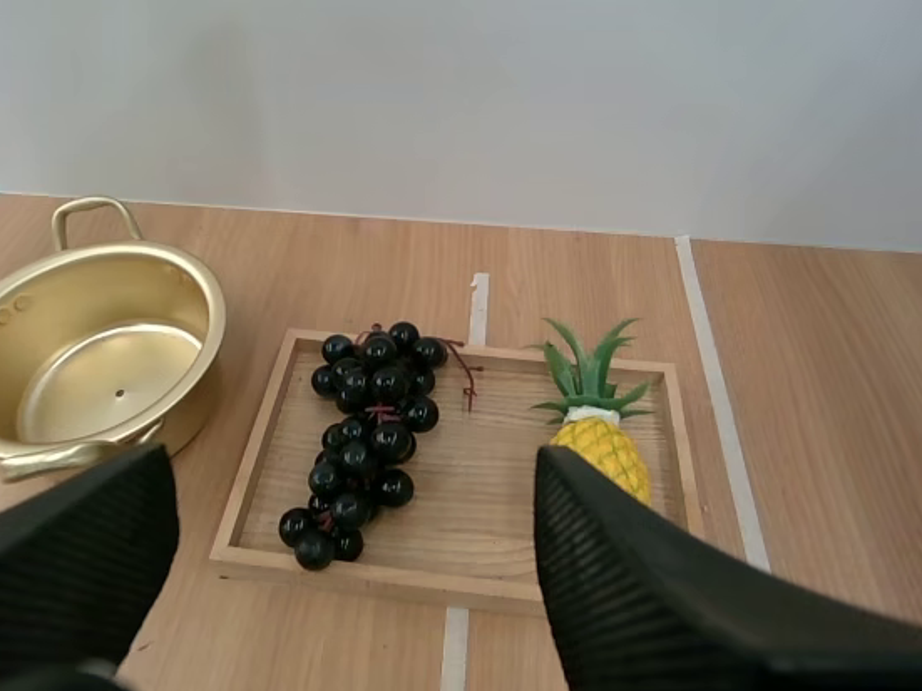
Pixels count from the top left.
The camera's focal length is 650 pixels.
If you covered the half of the photo that does show the gold pot @ 82,357, which half would stay visible, right or left?
right
If the image is split into two equal columns numbered 0 and 1 from the right, which holds the gold pot @ 82,357, column 1 or column 0?
column 1
